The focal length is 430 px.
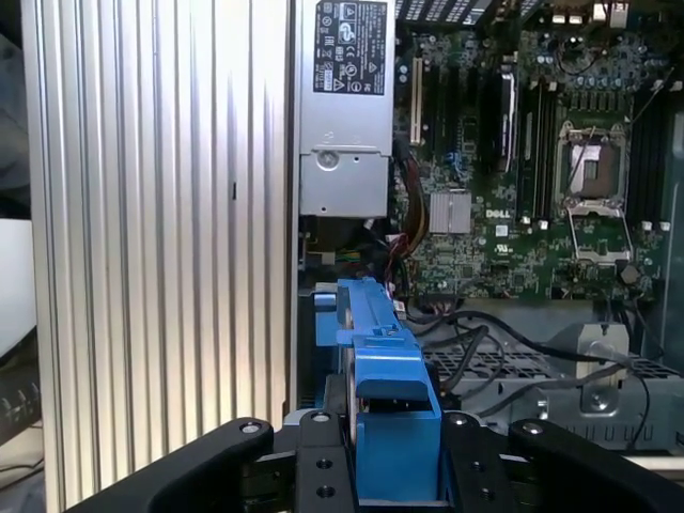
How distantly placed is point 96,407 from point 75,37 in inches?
16.64

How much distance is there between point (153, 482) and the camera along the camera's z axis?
85mm

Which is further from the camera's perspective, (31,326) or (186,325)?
(31,326)

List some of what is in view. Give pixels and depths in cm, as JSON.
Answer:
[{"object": "disk", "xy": [389, 416], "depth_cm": 10.4}]

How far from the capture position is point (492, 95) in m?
0.411

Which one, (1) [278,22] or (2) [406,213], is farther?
(1) [278,22]

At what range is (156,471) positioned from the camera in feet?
0.290

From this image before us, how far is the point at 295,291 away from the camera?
1.031 feet

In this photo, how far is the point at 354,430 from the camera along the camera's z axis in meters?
0.107

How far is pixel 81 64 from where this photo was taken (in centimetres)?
46.9

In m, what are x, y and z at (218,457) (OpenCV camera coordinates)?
(-0.028, 0.044, 0.094)

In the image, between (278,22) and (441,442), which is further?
(278,22)

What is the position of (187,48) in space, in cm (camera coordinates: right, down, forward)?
(-16.9, -23.6, 46.2)

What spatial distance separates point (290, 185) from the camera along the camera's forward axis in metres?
0.309

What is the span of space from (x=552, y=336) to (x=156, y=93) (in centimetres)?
52.8

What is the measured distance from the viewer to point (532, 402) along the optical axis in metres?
0.372

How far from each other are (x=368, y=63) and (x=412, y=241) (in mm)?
164

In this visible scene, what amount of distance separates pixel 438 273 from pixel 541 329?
14.1 centimetres
